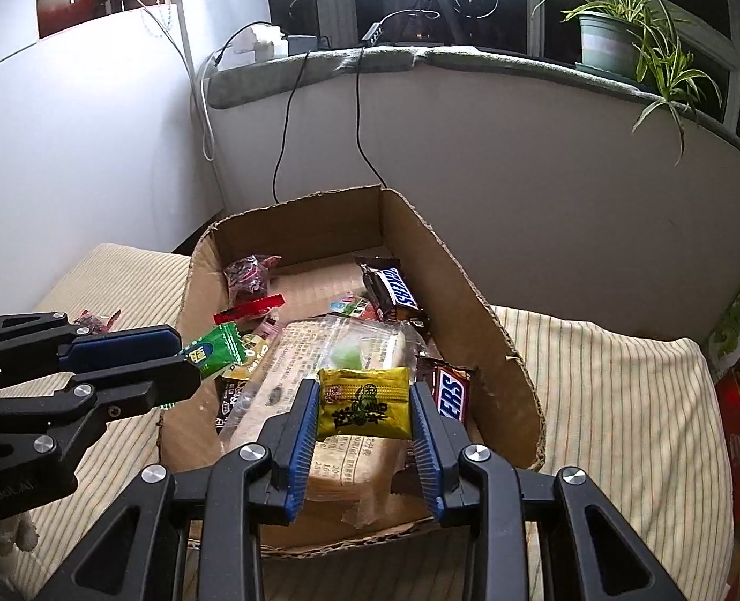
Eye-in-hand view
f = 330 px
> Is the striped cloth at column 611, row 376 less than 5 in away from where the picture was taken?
No
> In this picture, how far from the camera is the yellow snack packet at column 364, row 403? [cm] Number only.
10.8
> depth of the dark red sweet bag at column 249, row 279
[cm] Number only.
23.6
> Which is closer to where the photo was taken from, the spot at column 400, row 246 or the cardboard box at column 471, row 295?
cardboard box at column 471, row 295
